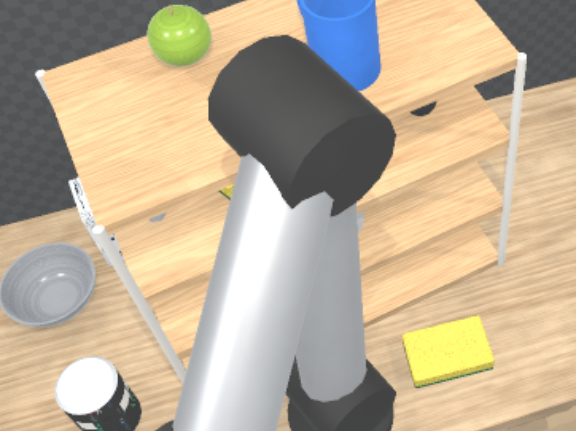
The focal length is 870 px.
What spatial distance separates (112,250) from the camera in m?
0.855

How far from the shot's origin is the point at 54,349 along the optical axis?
1255 mm

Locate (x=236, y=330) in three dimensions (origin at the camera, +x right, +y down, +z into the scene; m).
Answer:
(-0.036, 0.083, 0.652)

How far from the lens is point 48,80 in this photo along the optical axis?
3.120 feet

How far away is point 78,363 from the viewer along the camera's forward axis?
3.642ft

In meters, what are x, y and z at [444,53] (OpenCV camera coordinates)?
(0.164, -0.171, 0.899)

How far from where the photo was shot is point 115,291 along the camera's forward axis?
1.293 meters

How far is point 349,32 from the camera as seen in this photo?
2.679 ft

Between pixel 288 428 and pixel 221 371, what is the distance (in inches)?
20.06

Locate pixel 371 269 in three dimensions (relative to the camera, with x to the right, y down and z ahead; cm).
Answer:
(10.4, 6.7, 108.7)

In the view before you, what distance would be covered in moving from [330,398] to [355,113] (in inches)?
18.14

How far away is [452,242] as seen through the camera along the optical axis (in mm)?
1237

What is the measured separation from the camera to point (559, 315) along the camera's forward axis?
1162 millimetres

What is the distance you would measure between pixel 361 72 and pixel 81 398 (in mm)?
522

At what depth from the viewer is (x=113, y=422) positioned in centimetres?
111.6

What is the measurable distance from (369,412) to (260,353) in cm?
41.0
